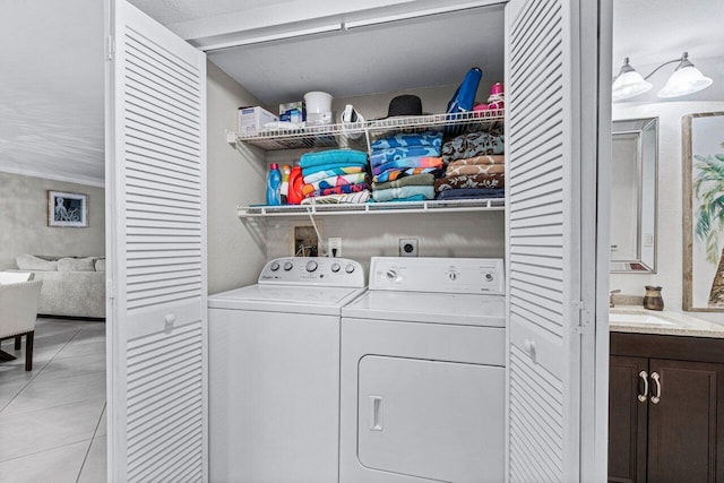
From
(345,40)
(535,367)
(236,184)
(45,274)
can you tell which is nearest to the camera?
(535,367)

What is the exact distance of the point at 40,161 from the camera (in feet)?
19.1

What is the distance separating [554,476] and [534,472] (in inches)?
5.3

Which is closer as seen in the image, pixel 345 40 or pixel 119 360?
pixel 119 360

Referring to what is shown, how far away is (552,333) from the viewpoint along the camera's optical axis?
3.47 feet

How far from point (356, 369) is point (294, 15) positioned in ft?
5.06

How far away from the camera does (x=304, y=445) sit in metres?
1.56

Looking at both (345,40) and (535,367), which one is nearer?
(535,367)

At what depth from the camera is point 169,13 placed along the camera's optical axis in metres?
1.60

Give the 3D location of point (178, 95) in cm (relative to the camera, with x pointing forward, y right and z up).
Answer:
(156, -80, 63)

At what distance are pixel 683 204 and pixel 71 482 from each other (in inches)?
124

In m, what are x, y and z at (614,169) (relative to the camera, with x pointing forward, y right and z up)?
(1.81, 1.27, 0.36)

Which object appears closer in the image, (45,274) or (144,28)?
(144,28)

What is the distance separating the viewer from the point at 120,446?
1273 millimetres

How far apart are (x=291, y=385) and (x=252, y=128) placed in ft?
4.53

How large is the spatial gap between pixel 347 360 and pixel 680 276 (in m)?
1.48

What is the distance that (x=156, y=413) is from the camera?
143cm

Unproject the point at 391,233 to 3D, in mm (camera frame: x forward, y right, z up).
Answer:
(2193, 182, 48)

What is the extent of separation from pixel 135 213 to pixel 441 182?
4.39ft

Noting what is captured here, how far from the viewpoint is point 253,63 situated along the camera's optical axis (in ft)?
6.30

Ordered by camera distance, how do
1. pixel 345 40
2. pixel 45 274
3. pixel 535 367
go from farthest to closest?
pixel 45 274, pixel 345 40, pixel 535 367

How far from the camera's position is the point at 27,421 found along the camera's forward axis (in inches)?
91.8

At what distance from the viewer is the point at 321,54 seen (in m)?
1.84
